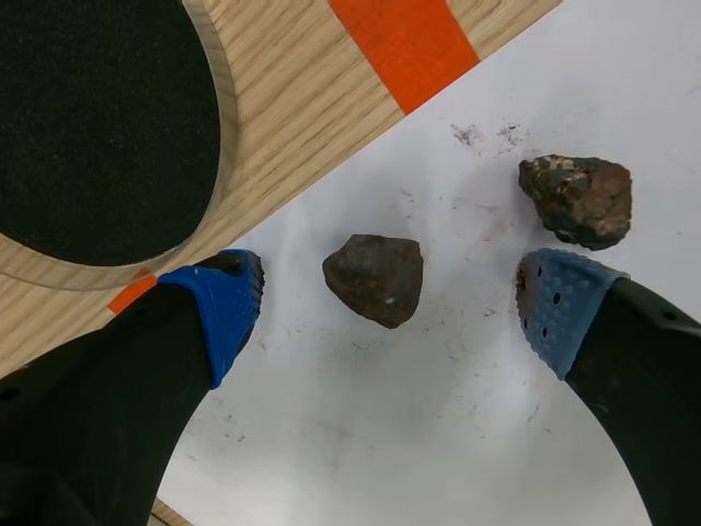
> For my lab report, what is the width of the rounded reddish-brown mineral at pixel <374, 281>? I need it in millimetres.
Roughly 25 millimetres
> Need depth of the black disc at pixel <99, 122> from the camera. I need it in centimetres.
Roughly 10.3 centimetres
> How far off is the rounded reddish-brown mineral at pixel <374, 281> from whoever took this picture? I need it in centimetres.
Roughly 9.9 centimetres
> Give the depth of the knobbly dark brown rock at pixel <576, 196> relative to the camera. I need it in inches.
Roughly 3.4 inches
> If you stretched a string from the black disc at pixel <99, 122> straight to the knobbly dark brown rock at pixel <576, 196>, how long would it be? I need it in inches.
Roughly 4.3 inches
